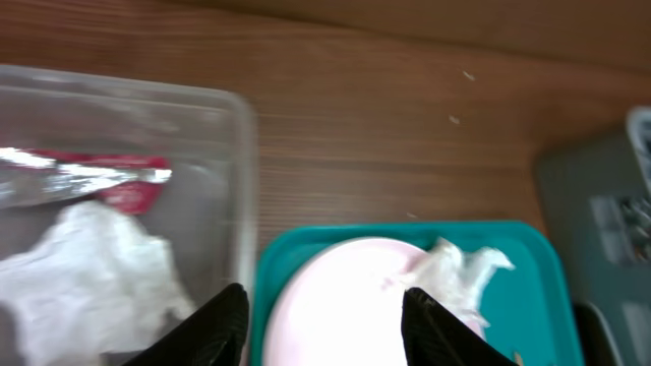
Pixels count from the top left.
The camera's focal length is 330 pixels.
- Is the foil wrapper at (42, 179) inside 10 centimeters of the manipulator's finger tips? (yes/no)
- No
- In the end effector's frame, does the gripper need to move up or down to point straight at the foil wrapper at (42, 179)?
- Down
